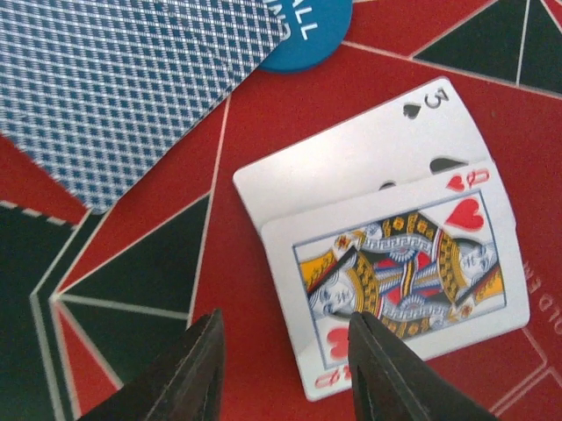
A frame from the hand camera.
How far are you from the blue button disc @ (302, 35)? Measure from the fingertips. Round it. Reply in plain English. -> 9 cm in a straight line.
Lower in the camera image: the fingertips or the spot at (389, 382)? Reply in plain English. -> The spot at (389, 382) is lower in the camera image.
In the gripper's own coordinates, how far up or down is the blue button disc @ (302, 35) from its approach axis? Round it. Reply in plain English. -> The up/down offset of the blue button disc @ (302, 35) from the tool axis, in the end effector's frame, is 7 cm up.
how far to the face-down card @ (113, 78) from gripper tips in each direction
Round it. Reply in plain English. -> That's 5 cm to the left, 6 cm up and 4 cm forward.
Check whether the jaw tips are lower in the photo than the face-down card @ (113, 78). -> Yes.
